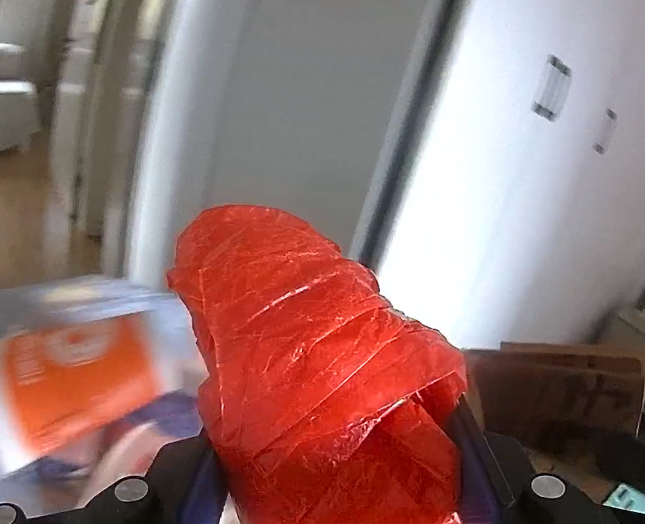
[INFO] camera range gap pixel (584, 297) over pixel (251, 254) (centimeters): 147.3
[INFO] depth gap pixel (524, 267) vs pixel (122, 303) (centimeters): 69.8
[INFO] less depth (pixel (534, 99) vs pixel (0, 150)): pixel (534, 99)
[INFO] pixel (132, 207) distance to camera (centimeters): 104.9
[INFO] straight-line distance pixel (534, 99) to pixel (132, 207) (centimeters): 92.1
